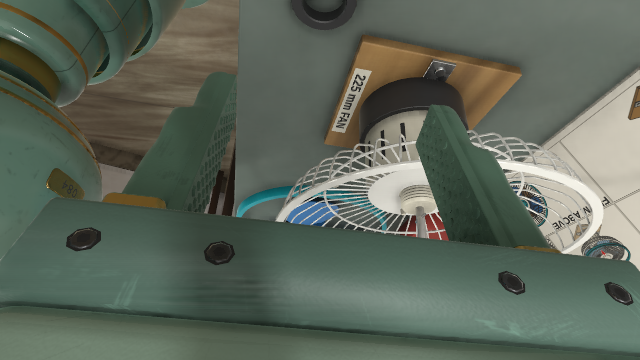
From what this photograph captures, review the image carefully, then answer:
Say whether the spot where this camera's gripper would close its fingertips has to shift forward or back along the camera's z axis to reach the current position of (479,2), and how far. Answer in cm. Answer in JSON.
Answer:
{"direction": "forward", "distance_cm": 15.6}

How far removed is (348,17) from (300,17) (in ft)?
0.130

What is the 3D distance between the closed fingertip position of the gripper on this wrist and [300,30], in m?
0.217

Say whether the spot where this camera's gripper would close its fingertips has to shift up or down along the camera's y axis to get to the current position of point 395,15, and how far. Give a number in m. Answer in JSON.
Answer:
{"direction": "up", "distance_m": 0.114}

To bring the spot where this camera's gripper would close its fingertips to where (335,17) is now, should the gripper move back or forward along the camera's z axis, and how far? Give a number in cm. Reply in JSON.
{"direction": "forward", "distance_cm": 16.1}

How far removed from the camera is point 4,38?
1.542 feet

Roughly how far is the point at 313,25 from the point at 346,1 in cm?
3.5

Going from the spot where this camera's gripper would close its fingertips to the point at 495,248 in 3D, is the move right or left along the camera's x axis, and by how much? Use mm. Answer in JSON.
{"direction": "right", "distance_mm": 29}

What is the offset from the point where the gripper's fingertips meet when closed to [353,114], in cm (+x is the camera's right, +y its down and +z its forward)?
(3.2, -4.5, 26.5)

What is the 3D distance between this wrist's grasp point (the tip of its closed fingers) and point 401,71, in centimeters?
23.3

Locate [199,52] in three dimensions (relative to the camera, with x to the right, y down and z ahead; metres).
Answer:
(-0.447, -0.472, 1.381)

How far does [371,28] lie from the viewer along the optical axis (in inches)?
13.07

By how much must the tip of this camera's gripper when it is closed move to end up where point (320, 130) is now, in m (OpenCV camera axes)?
(-0.004, -0.034, 0.311)

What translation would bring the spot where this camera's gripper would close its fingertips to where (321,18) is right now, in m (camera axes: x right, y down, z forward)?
(-0.004, -0.109, 0.164)

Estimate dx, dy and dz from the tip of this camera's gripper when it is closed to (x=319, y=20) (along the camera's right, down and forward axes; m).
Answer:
(-0.005, -0.106, 0.163)

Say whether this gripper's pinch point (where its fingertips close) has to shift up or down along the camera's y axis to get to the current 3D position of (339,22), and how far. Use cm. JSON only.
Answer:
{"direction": "up", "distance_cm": 10.4}

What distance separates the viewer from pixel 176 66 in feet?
4.742

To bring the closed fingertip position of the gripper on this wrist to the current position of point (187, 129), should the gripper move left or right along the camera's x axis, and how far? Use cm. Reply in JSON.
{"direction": "left", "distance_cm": 4.2}

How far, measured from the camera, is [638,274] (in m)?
0.072
